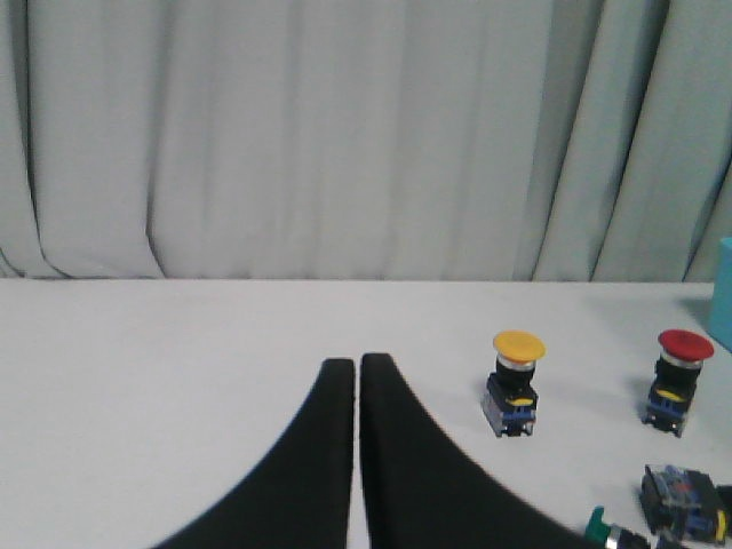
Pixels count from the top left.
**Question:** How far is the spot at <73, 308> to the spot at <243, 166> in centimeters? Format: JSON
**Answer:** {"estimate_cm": 23.4}

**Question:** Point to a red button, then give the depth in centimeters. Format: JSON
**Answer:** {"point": [678, 378], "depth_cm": 44.8}

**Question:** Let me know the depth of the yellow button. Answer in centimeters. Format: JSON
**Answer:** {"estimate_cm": 43.3}

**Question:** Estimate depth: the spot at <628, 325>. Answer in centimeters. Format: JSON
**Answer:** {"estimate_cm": 62.2}

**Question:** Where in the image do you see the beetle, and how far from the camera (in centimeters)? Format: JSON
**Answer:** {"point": null, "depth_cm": null}

